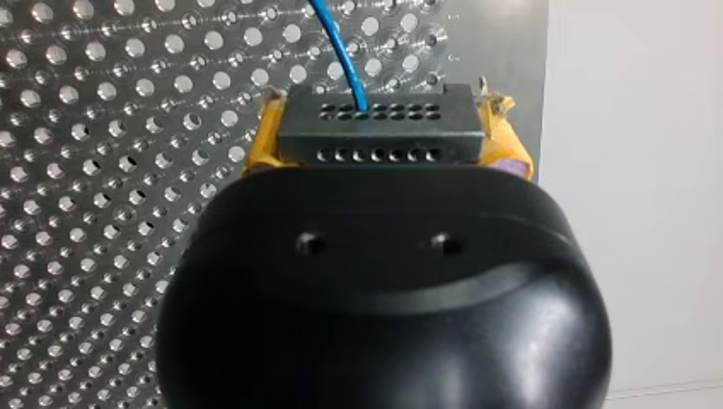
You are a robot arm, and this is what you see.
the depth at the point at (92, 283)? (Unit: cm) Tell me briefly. 31.8 centimeters from the camera.
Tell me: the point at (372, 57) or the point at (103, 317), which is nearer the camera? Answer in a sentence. That would be the point at (372, 57).
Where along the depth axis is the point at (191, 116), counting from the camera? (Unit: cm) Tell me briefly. Looks like 28.2 centimeters.
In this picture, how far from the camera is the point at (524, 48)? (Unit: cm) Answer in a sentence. It's 27.5 centimeters away.
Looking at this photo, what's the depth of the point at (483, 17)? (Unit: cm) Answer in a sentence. It's roughly 26.8 centimeters from the lens.
